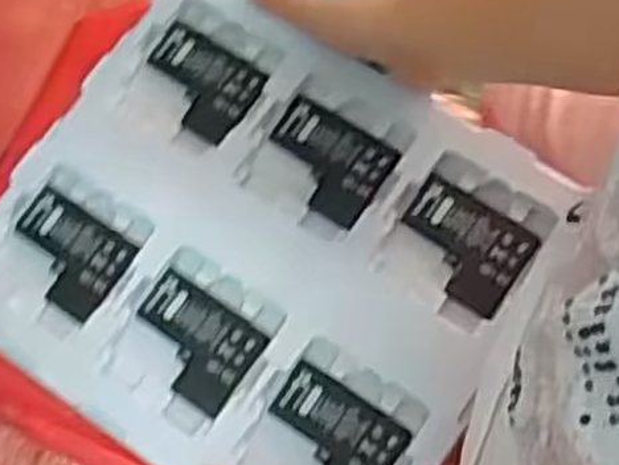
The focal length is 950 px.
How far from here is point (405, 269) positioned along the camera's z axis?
0.57 m

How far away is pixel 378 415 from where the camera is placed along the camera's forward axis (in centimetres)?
54.7

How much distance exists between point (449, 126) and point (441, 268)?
88 mm

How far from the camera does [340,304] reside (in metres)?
0.56

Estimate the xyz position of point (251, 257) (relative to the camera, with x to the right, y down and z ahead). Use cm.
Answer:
(-3.5, 1.5, 57.5)

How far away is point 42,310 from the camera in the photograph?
0.57 metres

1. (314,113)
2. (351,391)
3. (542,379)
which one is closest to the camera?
(542,379)

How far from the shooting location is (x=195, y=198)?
0.59 metres

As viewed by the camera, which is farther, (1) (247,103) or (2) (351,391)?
(1) (247,103)

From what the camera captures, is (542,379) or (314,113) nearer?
(542,379)

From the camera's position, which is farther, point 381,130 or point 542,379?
point 381,130

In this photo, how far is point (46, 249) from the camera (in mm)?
590

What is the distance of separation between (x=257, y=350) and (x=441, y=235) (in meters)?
0.13

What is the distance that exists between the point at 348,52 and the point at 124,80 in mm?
149

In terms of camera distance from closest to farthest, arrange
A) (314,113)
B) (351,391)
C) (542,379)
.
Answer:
(542,379) → (351,391) → (314,113)

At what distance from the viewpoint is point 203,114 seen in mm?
613

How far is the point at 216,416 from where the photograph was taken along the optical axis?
552 millimetres

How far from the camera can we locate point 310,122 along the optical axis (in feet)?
1.99

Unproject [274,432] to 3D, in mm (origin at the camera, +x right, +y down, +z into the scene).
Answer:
(-20, 116, 546)

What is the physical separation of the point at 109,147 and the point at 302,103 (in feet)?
0.41

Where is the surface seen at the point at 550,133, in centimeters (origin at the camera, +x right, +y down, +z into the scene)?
(16.5, -6.7, 65.9)

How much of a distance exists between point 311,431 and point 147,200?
17.5 centimetres

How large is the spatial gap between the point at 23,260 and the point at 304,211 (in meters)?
0.18
